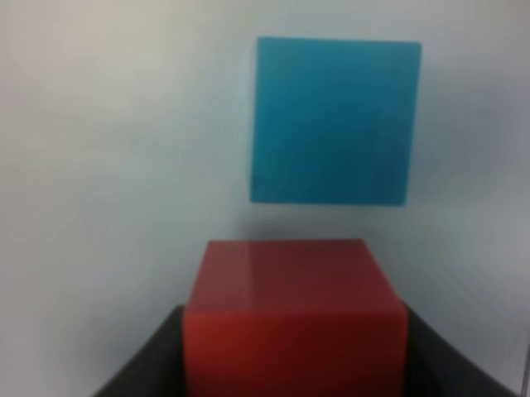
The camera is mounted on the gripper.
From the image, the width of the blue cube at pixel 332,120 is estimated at 4.1 centimetres.
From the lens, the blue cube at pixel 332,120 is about 12.6 centimetres away.
